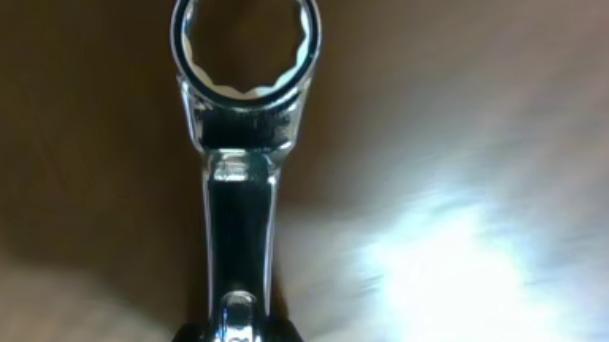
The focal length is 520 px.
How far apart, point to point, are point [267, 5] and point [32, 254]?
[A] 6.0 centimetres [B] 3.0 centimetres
[A] 6.0 centimetres
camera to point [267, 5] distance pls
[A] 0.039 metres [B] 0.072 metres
[B] 0.072 metres
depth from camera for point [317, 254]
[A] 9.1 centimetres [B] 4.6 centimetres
[A] 9.1 centimetres
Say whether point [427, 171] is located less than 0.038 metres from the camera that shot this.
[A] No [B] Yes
[A] No
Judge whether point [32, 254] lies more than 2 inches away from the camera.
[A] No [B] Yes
[B] Yes
